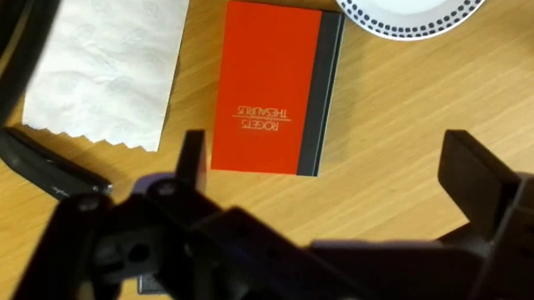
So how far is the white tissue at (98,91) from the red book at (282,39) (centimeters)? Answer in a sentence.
The distance separating the white tissue at (98,91) and the red book at (282,39) is roughly 26.8 cm.
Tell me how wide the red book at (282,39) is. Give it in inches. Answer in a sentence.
The real width of the red book at (282,39) is roughly 6.2 in.
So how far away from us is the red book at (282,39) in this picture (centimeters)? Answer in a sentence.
In this image, the depth of the red book at (282,39) is roughly 58.0 cm.
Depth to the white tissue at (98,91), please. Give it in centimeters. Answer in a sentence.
The z-distance from the camera to the white tissue at (98,91) is 61.4 cm.
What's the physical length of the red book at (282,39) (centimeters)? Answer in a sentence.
The longest side of the red book at (282,39) is approximately 23.3 cm.
